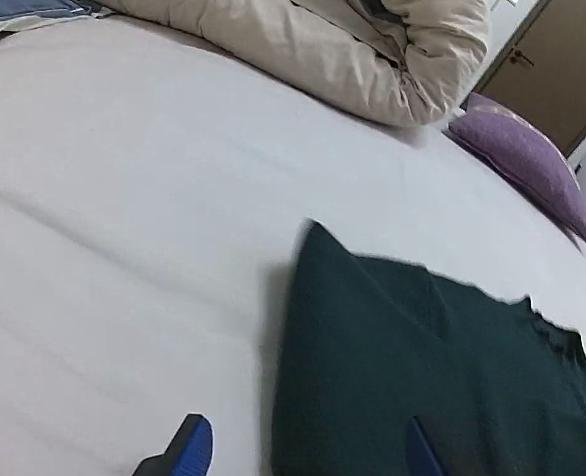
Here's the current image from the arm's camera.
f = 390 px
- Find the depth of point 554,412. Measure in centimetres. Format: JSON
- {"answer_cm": 23.5}
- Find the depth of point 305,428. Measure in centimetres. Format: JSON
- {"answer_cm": 16.5}
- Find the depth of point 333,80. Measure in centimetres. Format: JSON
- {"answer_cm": 53.7}
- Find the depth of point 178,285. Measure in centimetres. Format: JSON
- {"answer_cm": 21.0}
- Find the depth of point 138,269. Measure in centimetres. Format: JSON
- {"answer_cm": 20.6}
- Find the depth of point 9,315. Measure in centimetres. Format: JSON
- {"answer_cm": 15.0}
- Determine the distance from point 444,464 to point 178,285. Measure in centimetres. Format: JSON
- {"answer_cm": 17.0}
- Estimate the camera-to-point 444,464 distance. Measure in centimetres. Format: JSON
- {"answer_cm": 7.6}
